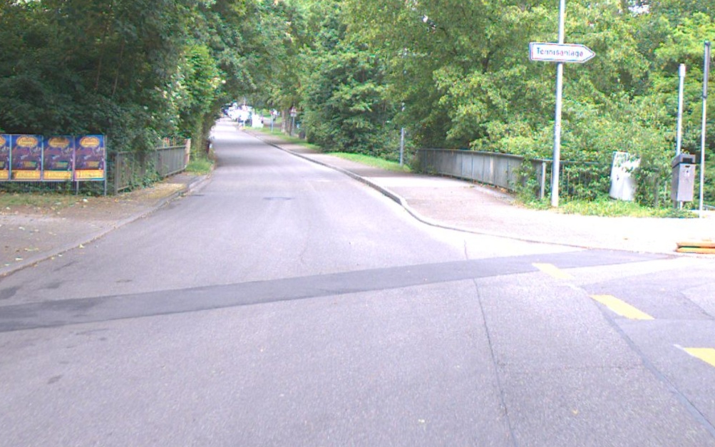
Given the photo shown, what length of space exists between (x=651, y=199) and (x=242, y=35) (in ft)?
116

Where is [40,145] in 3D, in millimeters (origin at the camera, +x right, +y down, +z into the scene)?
(-7254, -1727, 27061)

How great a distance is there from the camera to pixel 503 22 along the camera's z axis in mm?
39237

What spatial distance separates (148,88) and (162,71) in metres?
2.35

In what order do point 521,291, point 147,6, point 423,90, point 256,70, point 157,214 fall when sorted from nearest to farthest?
1. point 521,291
2. point 157,214
3. point 147,6
4. point 423,90
5. point 256,70

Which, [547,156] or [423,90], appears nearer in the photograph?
[547,156]

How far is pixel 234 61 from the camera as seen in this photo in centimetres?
5509

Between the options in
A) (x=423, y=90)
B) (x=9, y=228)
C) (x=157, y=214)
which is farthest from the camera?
(x=423, y=90)

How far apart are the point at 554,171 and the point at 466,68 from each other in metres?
14.5

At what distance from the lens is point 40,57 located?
27.6 m

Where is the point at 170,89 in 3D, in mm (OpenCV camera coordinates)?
(-4696, -3244, 29445)

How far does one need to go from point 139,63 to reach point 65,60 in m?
2.05

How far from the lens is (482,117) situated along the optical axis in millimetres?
38758

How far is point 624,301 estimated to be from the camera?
11362mm

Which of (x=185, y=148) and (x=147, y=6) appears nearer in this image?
(x=147, y=6)

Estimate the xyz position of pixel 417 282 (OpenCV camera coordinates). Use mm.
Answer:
(670, 624, 12786)

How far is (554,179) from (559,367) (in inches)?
730

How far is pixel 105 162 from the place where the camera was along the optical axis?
2778 centimetres

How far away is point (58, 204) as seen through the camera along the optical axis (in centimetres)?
2416

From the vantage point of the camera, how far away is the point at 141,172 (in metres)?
31.0

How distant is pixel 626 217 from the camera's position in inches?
825

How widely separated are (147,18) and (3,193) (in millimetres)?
4961
